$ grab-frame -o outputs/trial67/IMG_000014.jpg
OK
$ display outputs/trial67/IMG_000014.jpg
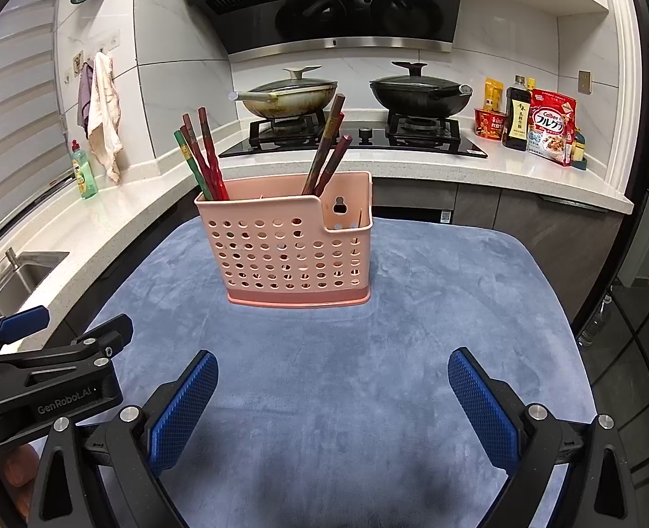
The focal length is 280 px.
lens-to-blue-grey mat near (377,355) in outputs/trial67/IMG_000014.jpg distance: 278 millimeters.
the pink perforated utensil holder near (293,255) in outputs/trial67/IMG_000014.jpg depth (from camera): 298 millimeters.
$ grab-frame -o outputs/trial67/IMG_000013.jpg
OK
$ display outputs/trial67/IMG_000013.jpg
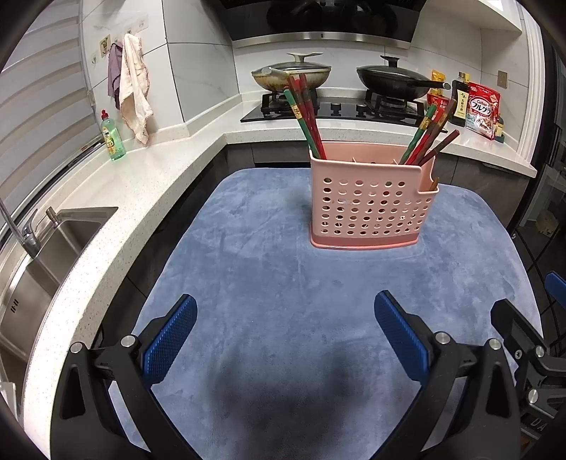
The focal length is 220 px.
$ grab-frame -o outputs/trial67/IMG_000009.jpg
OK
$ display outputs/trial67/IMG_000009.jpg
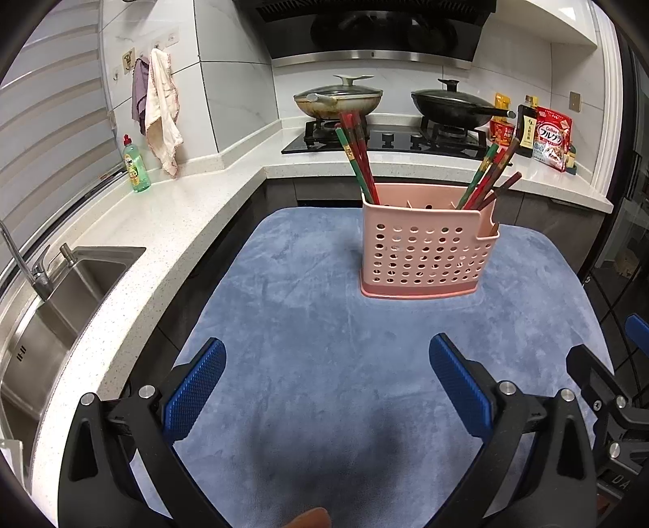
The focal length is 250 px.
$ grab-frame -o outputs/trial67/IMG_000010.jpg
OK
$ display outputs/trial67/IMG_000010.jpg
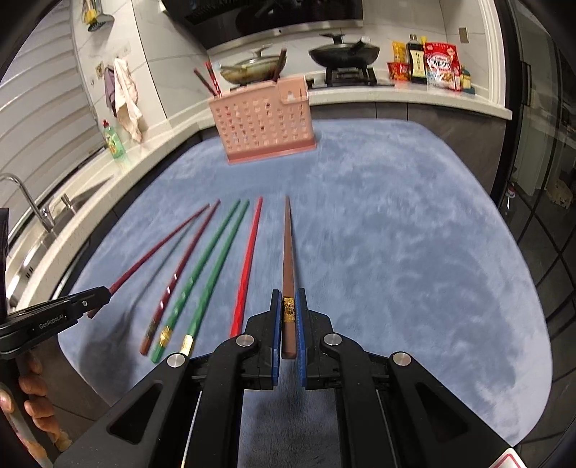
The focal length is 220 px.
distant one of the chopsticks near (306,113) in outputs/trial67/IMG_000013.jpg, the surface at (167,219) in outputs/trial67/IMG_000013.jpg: The surface at (167,219) in outputs/trial67/IMG_000013.jpg.
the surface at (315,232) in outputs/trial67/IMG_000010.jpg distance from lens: 241 millimeters.
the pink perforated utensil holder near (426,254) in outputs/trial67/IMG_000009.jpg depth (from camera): 284 millimeters.
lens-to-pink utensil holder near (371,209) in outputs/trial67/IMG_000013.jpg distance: 266 millimeters.
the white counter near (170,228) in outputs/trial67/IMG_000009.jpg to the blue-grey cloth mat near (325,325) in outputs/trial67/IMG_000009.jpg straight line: 372 millimeters.
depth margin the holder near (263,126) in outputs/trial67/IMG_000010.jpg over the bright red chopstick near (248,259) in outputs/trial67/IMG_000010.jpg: 148 millimeters.
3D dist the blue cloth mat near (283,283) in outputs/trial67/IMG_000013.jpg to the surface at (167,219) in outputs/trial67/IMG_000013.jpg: 280 millimeters.
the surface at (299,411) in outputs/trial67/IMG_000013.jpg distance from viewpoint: 165 millimeters.
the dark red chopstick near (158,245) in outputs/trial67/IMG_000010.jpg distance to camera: 278 millimeters.
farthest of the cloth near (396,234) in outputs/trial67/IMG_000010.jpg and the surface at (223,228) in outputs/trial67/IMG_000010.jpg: The surface at (223,228) in outputs/trial67/IMG_000010.jpg.
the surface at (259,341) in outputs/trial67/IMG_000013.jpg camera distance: 228 millimeters.
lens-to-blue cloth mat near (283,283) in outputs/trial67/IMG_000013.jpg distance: 285 millimeters.
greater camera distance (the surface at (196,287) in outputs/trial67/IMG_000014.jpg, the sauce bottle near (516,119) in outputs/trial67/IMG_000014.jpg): The sauce bottle near (516,119) in outputs/trial67/IMG_000014.jpg.
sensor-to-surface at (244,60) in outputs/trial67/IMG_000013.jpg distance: 882 millimeters.
